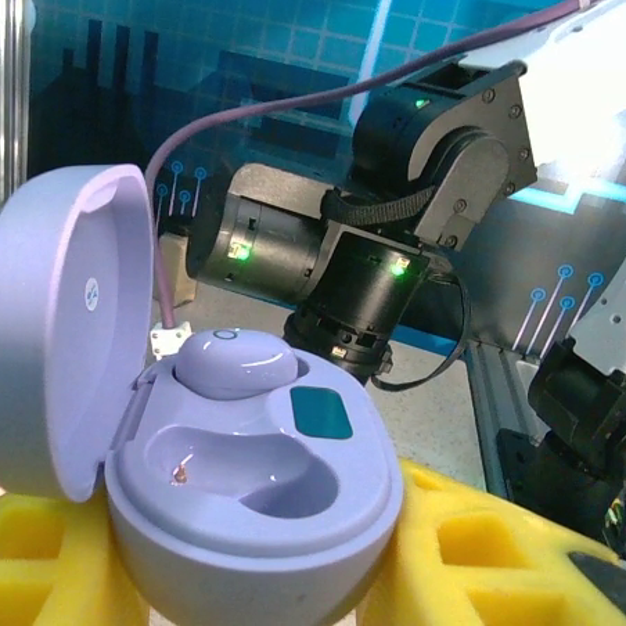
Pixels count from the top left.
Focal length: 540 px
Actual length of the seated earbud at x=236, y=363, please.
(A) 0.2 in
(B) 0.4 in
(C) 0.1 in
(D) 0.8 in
(D) 0.8 in
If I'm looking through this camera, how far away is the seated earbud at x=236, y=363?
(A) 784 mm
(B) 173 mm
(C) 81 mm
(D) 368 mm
(C) 81 mm
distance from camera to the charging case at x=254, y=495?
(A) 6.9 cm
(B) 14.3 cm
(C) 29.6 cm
(A) 6.9 cm
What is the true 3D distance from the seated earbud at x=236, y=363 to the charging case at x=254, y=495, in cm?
2.0 cm
